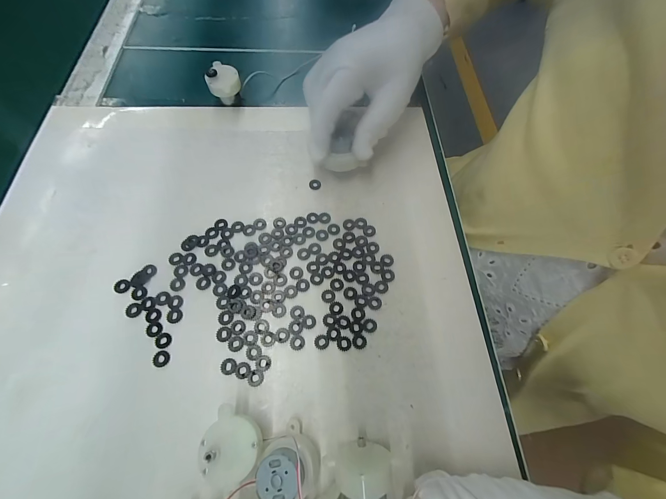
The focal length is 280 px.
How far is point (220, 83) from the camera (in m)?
0.272
